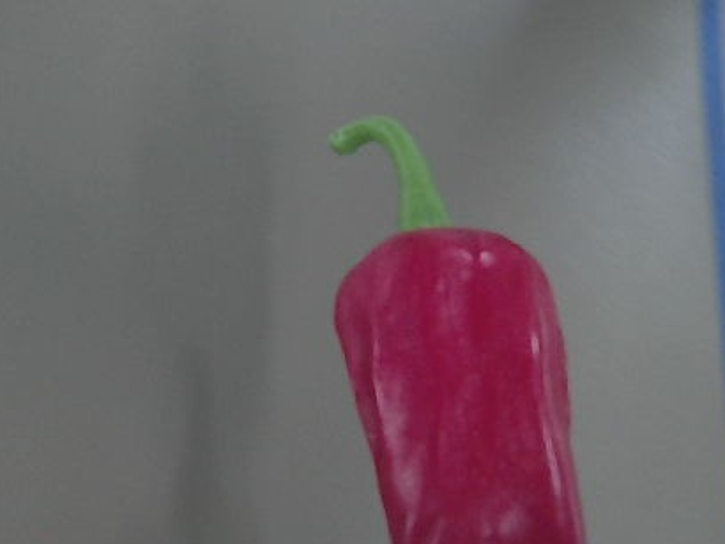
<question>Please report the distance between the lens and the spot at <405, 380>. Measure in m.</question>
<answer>0.126</answer>
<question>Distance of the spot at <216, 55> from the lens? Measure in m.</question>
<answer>0.322</answer>
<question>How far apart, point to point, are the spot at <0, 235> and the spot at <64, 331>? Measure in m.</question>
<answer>0.041</answer>
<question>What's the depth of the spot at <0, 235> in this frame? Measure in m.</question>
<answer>0.303</answer>
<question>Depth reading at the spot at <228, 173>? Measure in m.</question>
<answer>0.312</answer>
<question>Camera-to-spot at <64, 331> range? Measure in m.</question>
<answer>0.296</answer>
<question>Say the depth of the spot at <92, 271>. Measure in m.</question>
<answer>0.302</answer>
